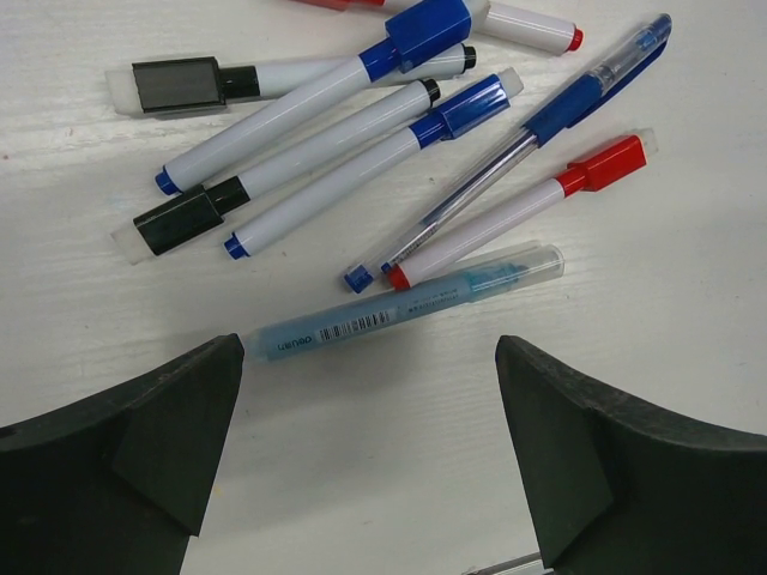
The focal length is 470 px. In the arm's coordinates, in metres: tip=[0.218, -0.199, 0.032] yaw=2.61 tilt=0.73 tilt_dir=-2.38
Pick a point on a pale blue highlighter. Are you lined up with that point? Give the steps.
Pale blue highlighter: pixel (402, 306)
Spot straight below the gripper: (359, 332)
Error right in the picture ≈ 0.016 m
Error up in the picture ≈ 0.009 m
Picture right, in the arm's axes = (cos(yaw), sin(yaw)) = (cos(2.61), sin(2.61)) = (-0.862, 0.507)
Picture up, in the arm's axes = (-sin(yaw), cos(yaw)) = (-0.507, -0.862)
Move = error right × picture right + error up × picture up = 0.016 × (-0.862, 0.507) + 0.009 × (-0.507, -0.862) = (-0.018, 0.000) m
Goal = tip + move = (0.218, -0.199) + (-0.018, 0.000) = (0.200, -0.199) m
Length of the move = √((-0.018)² + 0.000²) = 0.018 m
Lined up (within 0.02 m)? 0.018 < 0.02, so yes
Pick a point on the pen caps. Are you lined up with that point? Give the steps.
Pen caps: pixel (465, 104)
Spot straight below the gripper: (359, 332)
Error right in the picture ≈ 0.034 m
Error up in the picture ≈ 0.076 m
Picture right, in the arm's axes = (cos(yaw), sin(yaw)) = (cos(2.61), sin(2.61)) = (-0.862, 0.507)
Picture up, in the arm's axes = (-sin(yaw), cos(yaw)) = (-0.507, -0.862)
Move = error right × picture right + error up × picture up = 0.034 × (-0.862, 0.507) + 0.076 × (-0.507, -0.862) = (-0.068, -0.048) m
Goal = tip + move = (0.218, -0.199) + (-0.068, -0.048) = (0.150, -0.247) m
Length of the move = √((-0.068)² + (-0.048)²) = 0.083 m
Lined up (within 0.02 m)? 0.083 ≥ 0.02, so no
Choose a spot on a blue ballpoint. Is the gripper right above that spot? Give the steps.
Blue ballpoint: pixel (527, 132)
Spot straight below the gripper: (359, 332)
Error right in the picture ≈ 0.062 m
Error up in the picture ≈ 0.069 m
Picture right, in the arm's axes = (cos(yaw), sin(yaw)) = (cos(2.61), sin(2.61)) = (-0.862, 0.507)
Picture up, in the arm's axes = (-sin(yaw), cos(yaw)) = (-0.507, -0.862)
Move = error right × picture right + error up × picture up = 0.062 × (-0.862, 0.507) + 0.069 × (-0.507, -0.862) = (-0.088, -0.028) m
Goal = tip + move = (0.218, -0.199) + (-0.088, -0.028) = (0.130, -0.227) m
Length of the move = √((-0.088)² + (-0.028)²) = 0.092 m
Lined up (within 0.02 m)? 0.092 ≥ 0.02, so no
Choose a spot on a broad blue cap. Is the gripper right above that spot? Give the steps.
Broad blue cap: pixel (427, 28)
Spot straight below the gripper: (359, 332)
Error right in the picture ≈ 0.018 m
Error up in the picture ≈ 0.094 m
Picture right, in the arm's axes = (cos(yaw), sin(yaw)) = (cos(2.61), sin(2.61)) = (-0.862, 0.507)
Picture up, in the arm's axes = (-sin(yaw), cos(yaw)) = (-0.507, -0.862)
Move = error right × picture right + error up × picture up = 0.018 × (-0.862, 0.507) + 0.094 × (-0.507, -0.862) = (-0.063, -0.072) m
Goal = tip + move = (0.218, -0.199) + (-0.063, -0.072) = (0.155, -0.271) m
Length of the move = √((-0.063)² + (-0.072)²) = 0.096 m
Lined up (within 0.02 m)? 0.096 ≥ 0.02, so no
